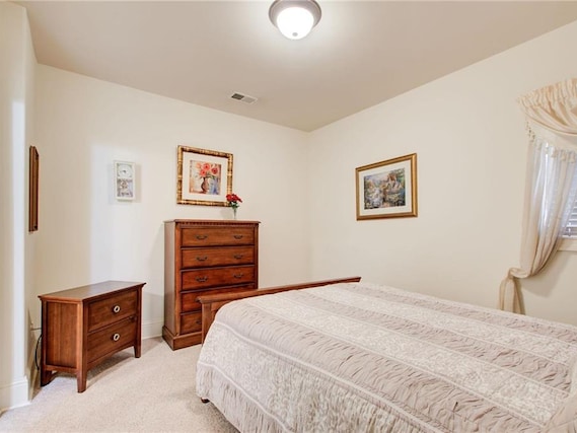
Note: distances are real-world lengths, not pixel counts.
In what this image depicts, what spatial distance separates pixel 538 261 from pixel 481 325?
1.12m

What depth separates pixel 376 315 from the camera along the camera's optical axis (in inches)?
63.7

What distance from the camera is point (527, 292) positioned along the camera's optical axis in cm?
230

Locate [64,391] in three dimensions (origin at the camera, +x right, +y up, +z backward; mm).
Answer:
(-1501, -1175, -2051)

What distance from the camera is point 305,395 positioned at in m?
1.15

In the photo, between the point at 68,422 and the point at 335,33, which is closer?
the point at 68,422

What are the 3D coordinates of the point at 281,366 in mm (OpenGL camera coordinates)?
(-29, -633, -1287)

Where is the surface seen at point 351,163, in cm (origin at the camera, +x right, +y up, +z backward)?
(78, 65, -378)

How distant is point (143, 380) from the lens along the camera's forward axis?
2.21 meters

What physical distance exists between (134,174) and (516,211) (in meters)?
3.42

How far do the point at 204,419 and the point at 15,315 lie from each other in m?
1.34

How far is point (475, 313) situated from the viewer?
5.50ft

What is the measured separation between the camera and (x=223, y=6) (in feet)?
6.41

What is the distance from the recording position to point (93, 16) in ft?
6.78

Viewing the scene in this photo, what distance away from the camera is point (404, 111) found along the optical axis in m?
3.18

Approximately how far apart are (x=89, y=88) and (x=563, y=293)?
4.26 m

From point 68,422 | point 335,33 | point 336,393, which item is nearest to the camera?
point 336,393

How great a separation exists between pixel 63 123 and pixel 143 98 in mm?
764

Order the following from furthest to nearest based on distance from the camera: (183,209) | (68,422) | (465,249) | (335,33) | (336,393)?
(183,209)
(465,249)
(335,33)
(68,422)
(336,393)

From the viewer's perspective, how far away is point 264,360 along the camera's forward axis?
1379 mm

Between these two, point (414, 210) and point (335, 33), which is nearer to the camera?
point (335, 33)

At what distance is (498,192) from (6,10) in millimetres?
3679

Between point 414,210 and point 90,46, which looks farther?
point 414,210
